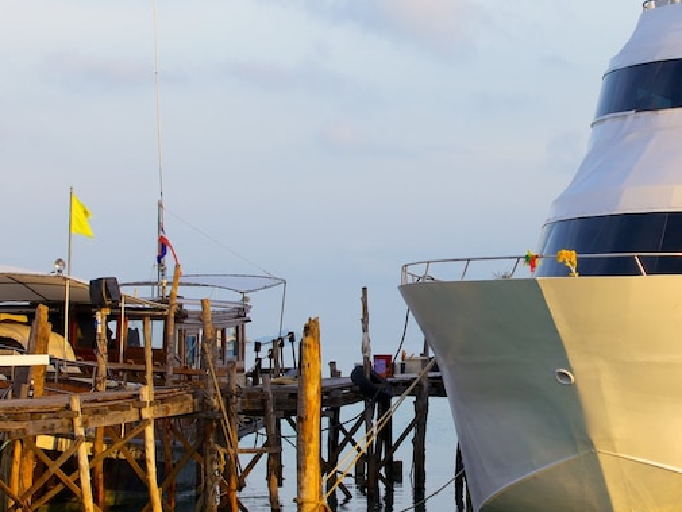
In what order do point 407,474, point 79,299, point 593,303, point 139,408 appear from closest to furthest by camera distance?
point 593,303, point 139,408, point 79,299, point 407,474

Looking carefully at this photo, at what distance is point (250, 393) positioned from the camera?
2929 centimetres

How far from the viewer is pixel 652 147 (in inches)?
1007

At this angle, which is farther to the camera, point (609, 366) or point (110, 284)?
point (110, 284)

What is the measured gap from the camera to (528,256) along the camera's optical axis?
2219 centimetres

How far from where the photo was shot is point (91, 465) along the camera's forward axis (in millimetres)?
26186

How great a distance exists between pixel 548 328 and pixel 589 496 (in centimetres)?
271

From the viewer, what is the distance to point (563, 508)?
23.0m

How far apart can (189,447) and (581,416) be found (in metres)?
9.11

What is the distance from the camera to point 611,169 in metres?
25.6

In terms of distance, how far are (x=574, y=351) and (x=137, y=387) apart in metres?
9.35

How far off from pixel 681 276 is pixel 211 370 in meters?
9.74

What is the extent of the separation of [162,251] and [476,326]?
1176 cm

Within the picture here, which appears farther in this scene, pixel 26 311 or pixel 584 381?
pixel 26 311

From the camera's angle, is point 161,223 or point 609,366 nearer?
point 609,366

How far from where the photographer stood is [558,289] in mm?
21255

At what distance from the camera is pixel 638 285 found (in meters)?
21.0

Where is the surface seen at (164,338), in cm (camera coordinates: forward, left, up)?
(3107, 336, -157)

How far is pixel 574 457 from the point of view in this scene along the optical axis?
73.3 feet

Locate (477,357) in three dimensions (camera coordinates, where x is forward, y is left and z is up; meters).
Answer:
(22.89, -1.94, -1.45)

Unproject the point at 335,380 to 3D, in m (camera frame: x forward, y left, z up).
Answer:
(35.46, 0.11, -2.73)

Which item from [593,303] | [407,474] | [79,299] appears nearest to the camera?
[593,303]

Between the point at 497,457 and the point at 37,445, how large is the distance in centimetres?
824
